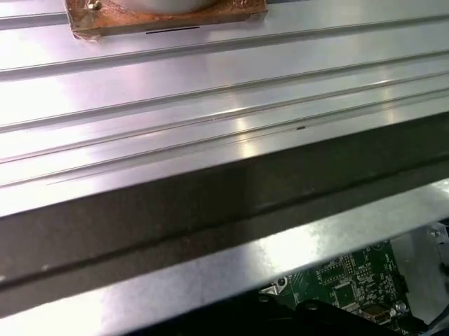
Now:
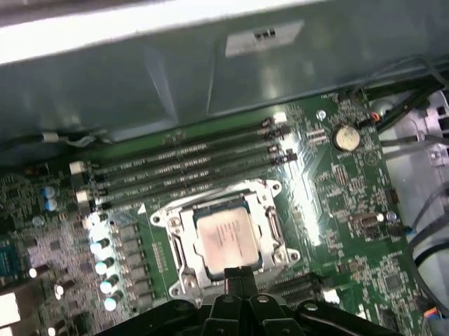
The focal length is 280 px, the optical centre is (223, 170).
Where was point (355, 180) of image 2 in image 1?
[362, 268]
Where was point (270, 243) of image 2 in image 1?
out of view
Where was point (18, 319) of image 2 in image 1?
out of view
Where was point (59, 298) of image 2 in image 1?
out of view
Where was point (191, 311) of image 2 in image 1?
on the gripper
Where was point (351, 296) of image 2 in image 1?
out of view
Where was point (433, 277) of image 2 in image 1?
out of view
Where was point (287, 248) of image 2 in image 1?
out of view
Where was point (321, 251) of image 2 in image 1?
out of view
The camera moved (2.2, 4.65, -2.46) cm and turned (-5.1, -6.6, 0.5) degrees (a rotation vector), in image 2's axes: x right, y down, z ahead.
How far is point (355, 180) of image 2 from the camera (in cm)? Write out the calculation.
In image 1: (362, 268)
Lens distortion: small
With the camera's turn undone = (362, 268) rotated by (5.1, 6.6, -0.5) degrees = (401, 245)
Shift in y = 245 - 180 = 65 px
Pixels from centre = 245 - 170 = 75 px
Depth = (focal length * move down - pixels from centre * move ahead) / shift = (280 * 4.65 - 75 * (-2.46)) / 65 = (1302 - (-184.5)) / 65 = 1486.5 / 65 = 22.9 cm
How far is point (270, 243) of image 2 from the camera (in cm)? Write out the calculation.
In image 1: out of view, so can't triangulate
Estimated depth ~ 20.8 cm
